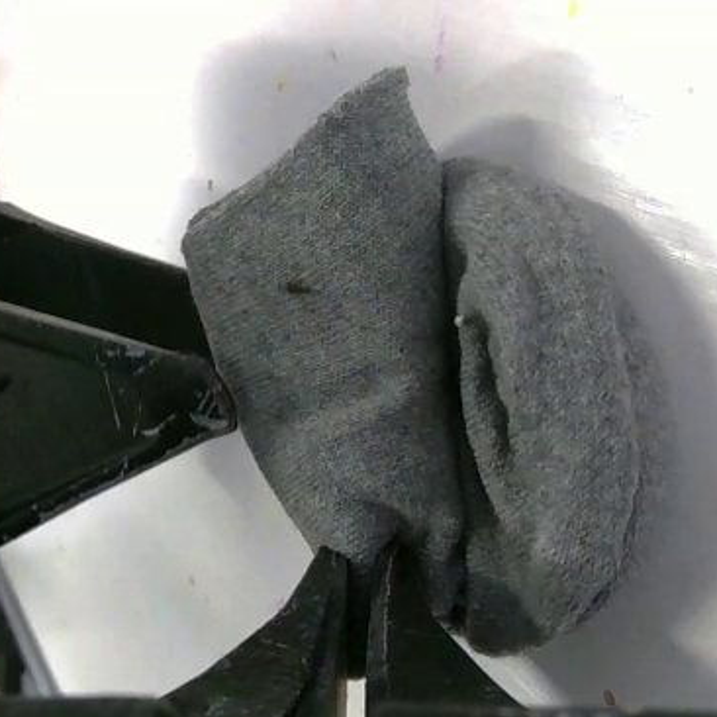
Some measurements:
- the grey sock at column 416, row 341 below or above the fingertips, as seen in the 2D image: above
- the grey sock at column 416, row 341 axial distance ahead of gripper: 1.6 centimetres
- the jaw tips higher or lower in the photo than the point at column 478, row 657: higher
